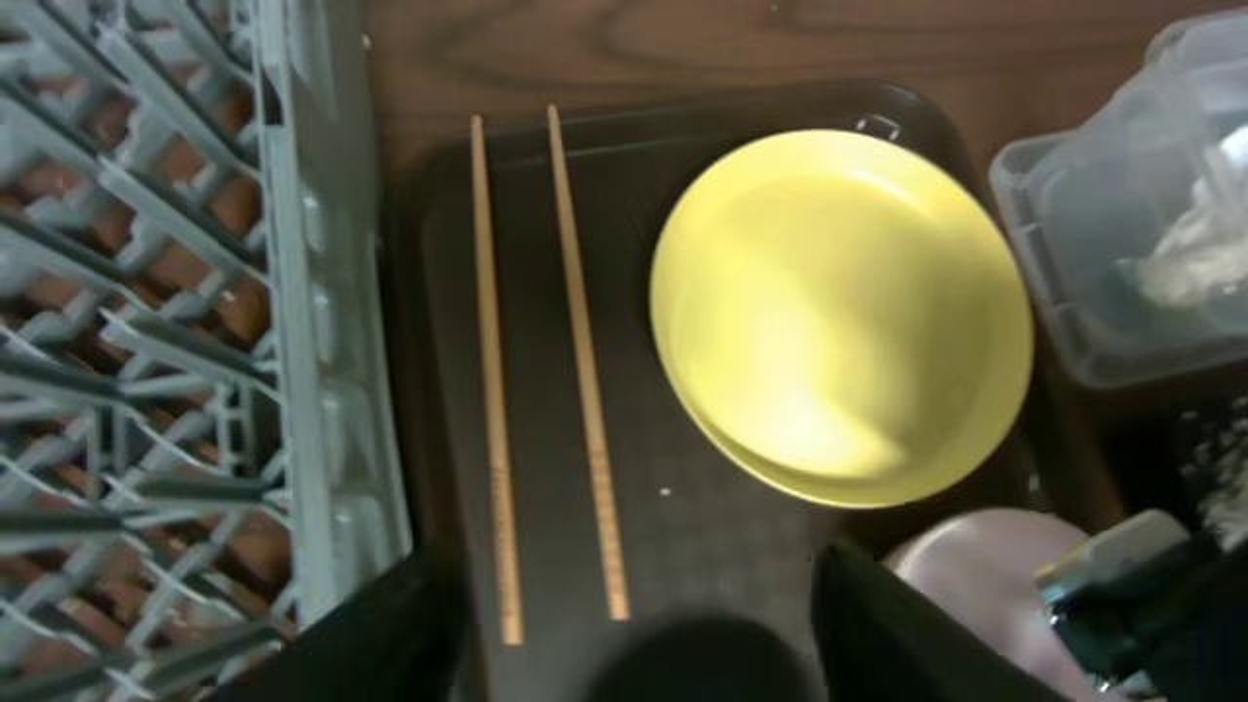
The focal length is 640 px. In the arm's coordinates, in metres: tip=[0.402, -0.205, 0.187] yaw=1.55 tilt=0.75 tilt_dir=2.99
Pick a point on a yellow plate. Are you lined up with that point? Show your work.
Yellow plate: pixel (839, 312)
Going straight down, the gripper lands at: (574, 549)
Gap right in the image ~ 0.127 m
Gap up in the image ~ 0.113 m
Image right, in the arm's axes = (cos(yaw), sin(yaw)) = (cos(1.55), sin(1.55)) = (0.021, 1.000)
Image up, in the arm's axes = (-sin(yaw), cos(yaw)) = (-1.000, 0.021)
Move = gap right * image right + gap up * image up = 0.127 * (0.021, 1.000) + 0.113 * (-1.000, 0.021) = (-0.110, 0.129) m
Goal = tip + move = (0.402, -0.205) + (-0.110, 0.129) = (0.292, -0.076) m
Length of the move = sqrt((-0.110)**2 + 0.129**2) = 0.170 m
Lined up (within 0.02 m)? 0.170 >= 0.02, so no
